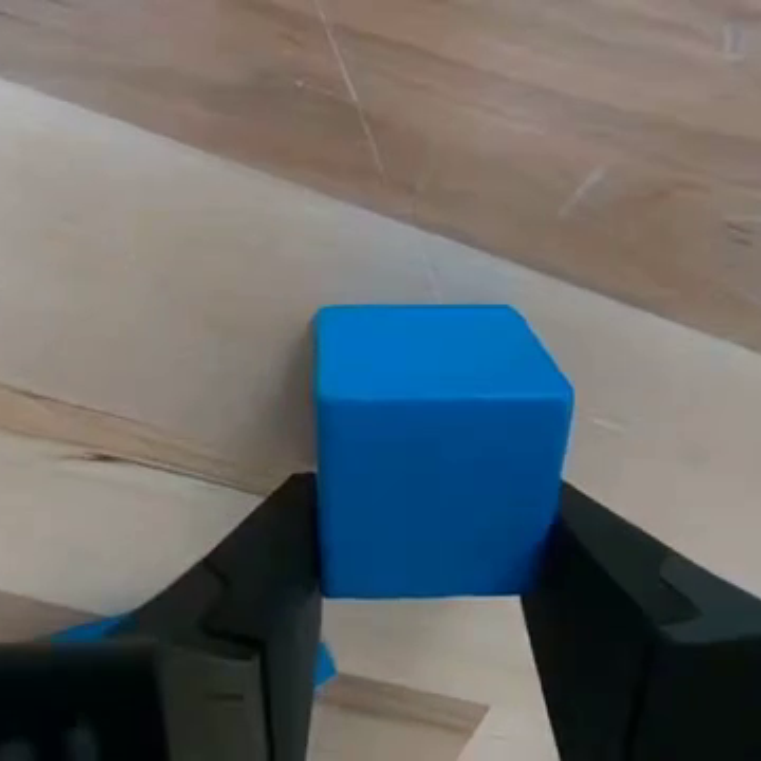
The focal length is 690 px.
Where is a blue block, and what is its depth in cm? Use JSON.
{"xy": [444, 392], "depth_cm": 7.8}
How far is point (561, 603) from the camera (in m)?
0.079
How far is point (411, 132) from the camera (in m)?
0.091
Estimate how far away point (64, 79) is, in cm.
8.7
